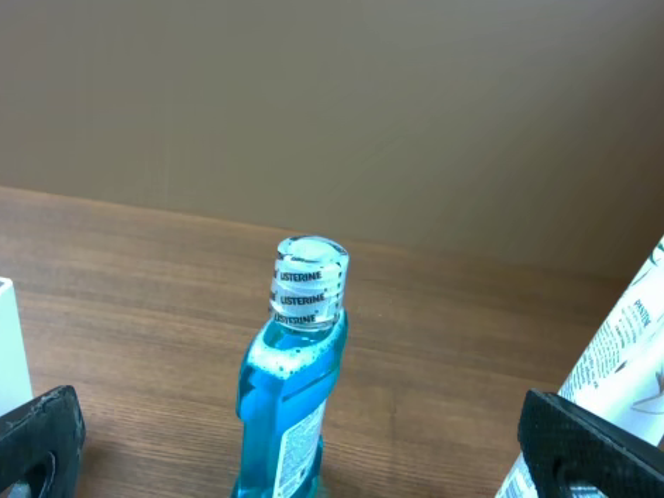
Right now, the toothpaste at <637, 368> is 16.2 cm from the gripper tips.
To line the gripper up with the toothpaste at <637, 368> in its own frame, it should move 13.2 cm to the right and 5.3 cm down.
